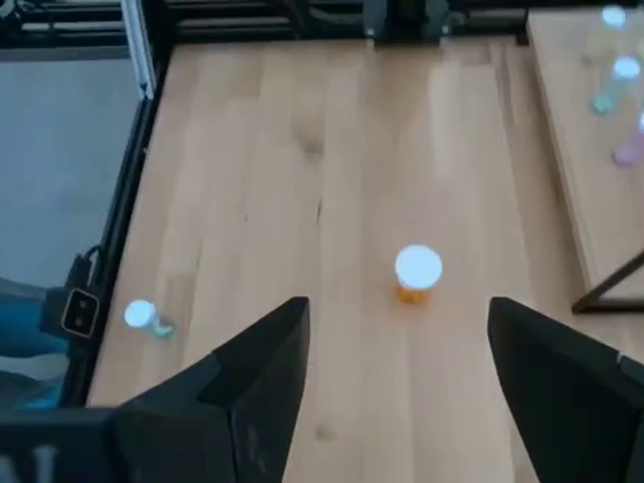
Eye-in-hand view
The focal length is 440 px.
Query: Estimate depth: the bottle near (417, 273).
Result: 41.1 cm
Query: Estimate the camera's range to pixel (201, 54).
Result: 65.8 cm
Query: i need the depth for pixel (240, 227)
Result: 53.0 cm
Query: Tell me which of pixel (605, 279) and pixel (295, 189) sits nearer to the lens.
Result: pixel (605, 279)
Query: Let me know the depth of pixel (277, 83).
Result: 62.0 cm
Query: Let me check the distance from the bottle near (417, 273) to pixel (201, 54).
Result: 48.0 cm
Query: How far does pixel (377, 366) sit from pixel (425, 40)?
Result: 47.1 cm
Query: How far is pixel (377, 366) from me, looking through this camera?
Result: 44.5 cm
